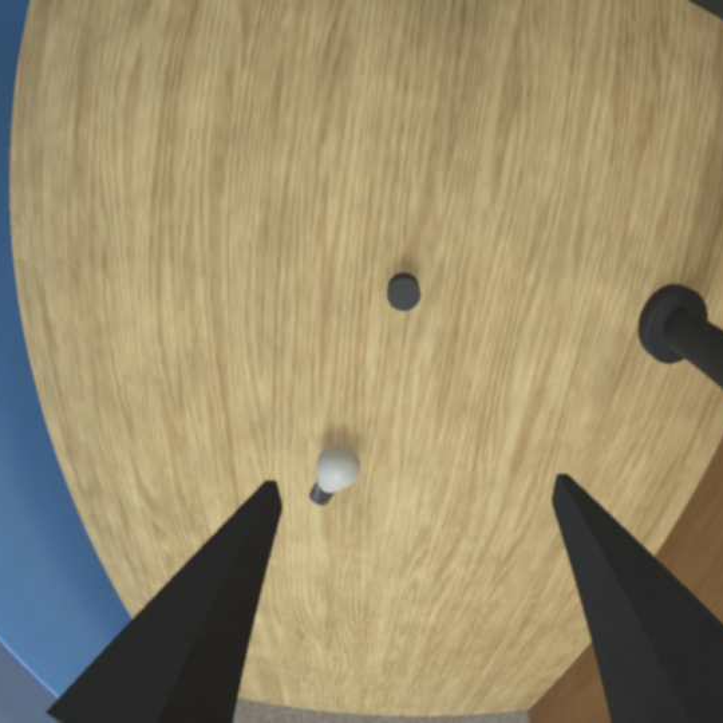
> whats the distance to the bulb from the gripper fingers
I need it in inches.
11.9
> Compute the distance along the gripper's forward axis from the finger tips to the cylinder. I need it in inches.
9.9
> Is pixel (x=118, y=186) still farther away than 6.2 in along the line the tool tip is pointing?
yes
